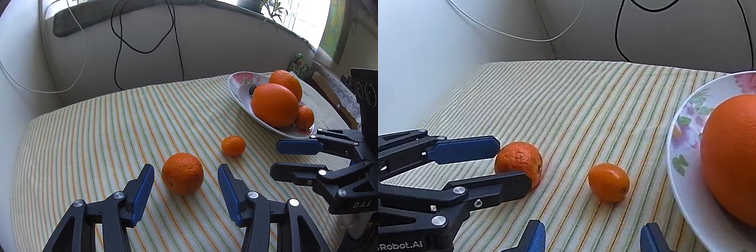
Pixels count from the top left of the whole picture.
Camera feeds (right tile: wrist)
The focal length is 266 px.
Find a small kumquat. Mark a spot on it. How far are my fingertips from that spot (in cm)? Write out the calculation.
Where the fingertips would meet: pixel (591, 234), depth ≈ 12.9 cm
Small kumquat: pixel (608, 182), depth ≈ 16.7 cm
Forward = object depth − fingertip depth = 16.7 − 12.9 = 3.8 cm
Right of the fingertips ≈ 1.1 cm
Down from the fingertips ≈ -2.3 cm
Distance = √(forward² + right² + down²) = √(3.8² + 1.1² + (-2.3)²) = 4.6 cm
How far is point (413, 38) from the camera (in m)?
0.303
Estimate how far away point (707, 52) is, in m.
0.413
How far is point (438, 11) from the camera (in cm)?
32.3
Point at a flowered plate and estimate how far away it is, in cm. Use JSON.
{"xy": [674, 147], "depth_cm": 15.2}
